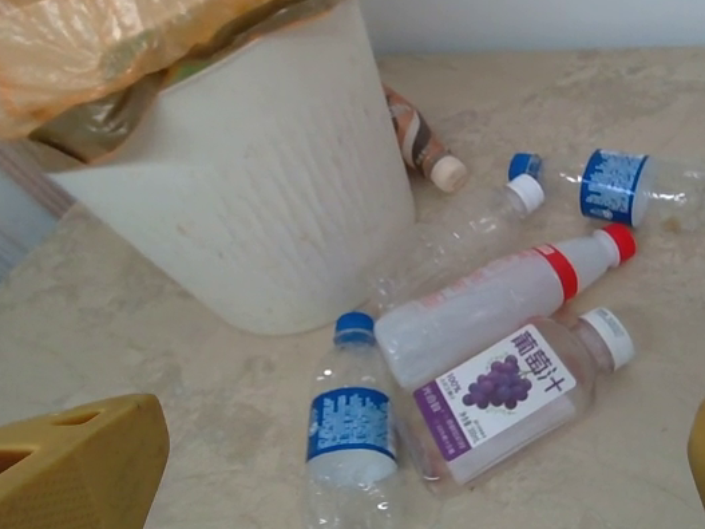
1. If the robot clears objects from right to left in the image, which does it pick first, the grape-label bottle near [523, 387] or the blue-capped bottle near [353, 509]?
the grape-label bottle
2. Between the claim that the grape-label bottle near [523, 387] is further left than the blue-capped bottle near [353, 509] and the claim that the blue-capped bottle near [353, 509] is further left than the grape-label bottle near [523, 387], which is correct, the second claim or the first claim?
the second claim
